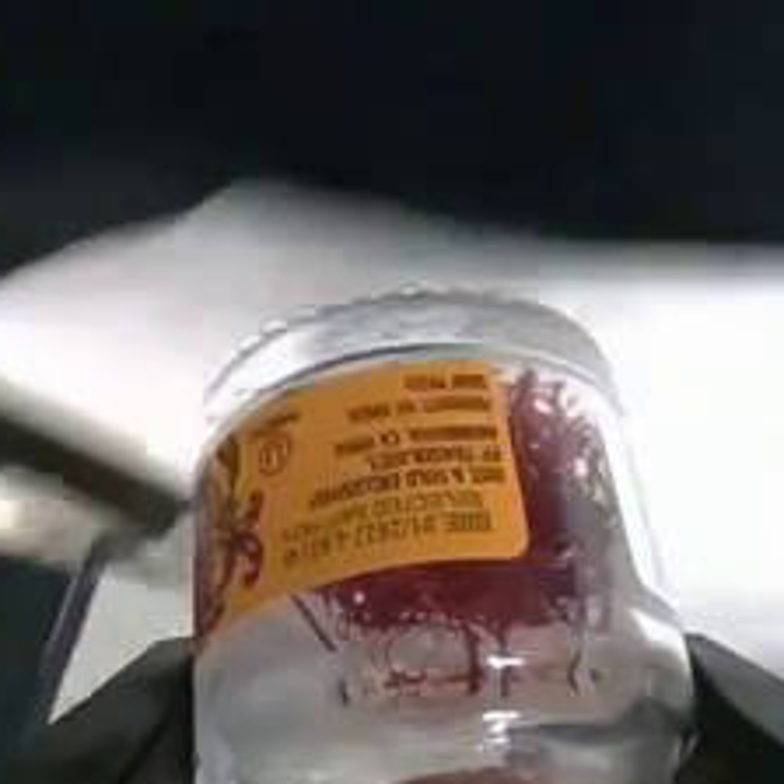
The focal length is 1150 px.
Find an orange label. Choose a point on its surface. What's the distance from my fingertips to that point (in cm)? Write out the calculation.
Where the fingertips would meet: at (440, 686), depth ≈ 10.9 cm
Orange label: at (358, 481), depth ≈ 8.8 cm
Ahead = object depth − fingertip depth = 8.8 − 10.9 = -2.1 cm
Right of the fingertips ≈ -0.8 cm
Down from the fingertips ≈ -1.9 cm
Distance = √(ahead² + right² + down²) = √((-2.1)² + (-0.8)² + (-1.9)²) = 2.9 cm
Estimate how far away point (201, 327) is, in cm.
13.9
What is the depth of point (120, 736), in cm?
8.3
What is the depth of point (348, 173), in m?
0.113
